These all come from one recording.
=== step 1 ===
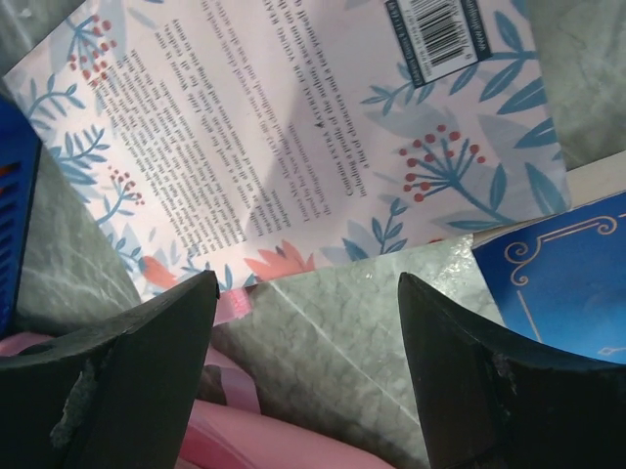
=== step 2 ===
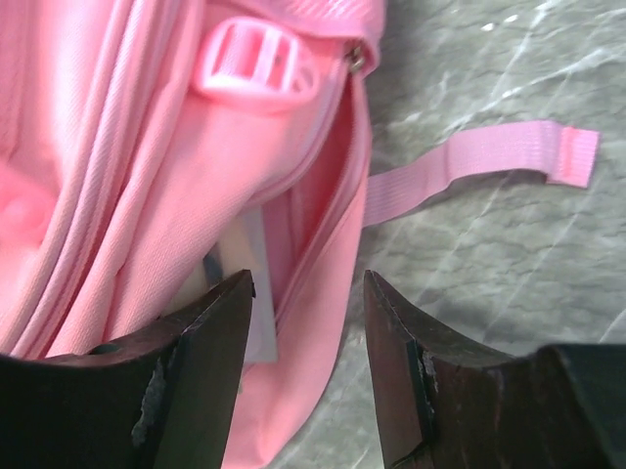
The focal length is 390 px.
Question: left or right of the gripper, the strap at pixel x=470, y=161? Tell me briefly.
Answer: For the strap at pixel x=470, y=161, it's right.

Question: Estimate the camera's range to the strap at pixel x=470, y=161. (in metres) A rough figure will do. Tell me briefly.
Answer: It's 0.18m away.

